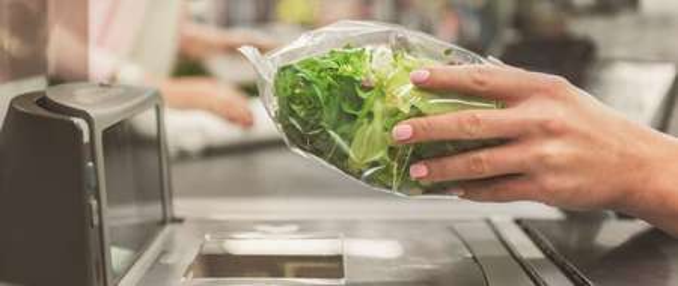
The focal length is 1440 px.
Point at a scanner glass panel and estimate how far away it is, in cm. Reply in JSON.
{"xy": [133, 187], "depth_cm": 109.2}
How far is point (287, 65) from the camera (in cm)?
97.7
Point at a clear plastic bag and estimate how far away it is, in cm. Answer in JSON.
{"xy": [360, 100], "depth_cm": 95.6}
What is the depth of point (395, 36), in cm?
102.6
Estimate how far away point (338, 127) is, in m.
0.96
